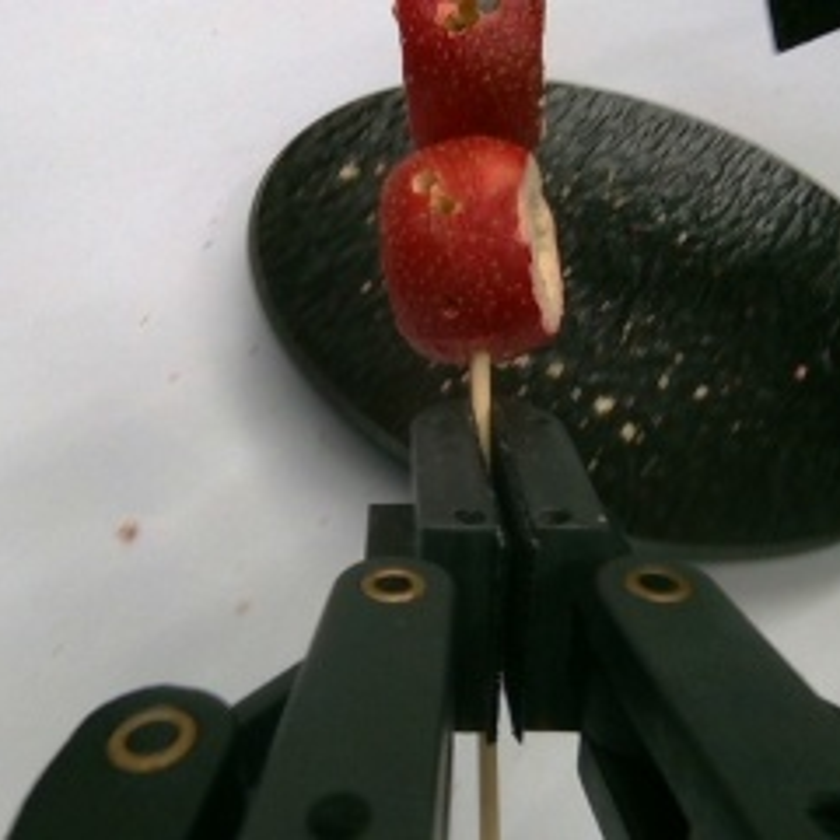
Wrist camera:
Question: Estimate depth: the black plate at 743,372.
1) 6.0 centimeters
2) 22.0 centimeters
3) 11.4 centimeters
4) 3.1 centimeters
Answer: 2) 22.0 centimeters

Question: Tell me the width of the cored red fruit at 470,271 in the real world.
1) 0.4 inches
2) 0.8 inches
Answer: 2) 0.8 inches

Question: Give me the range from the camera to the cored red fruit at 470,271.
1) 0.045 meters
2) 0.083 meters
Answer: 2) 0.083 meters

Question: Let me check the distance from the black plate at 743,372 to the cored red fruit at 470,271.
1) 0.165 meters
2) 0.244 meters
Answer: 1) 0.165 meters

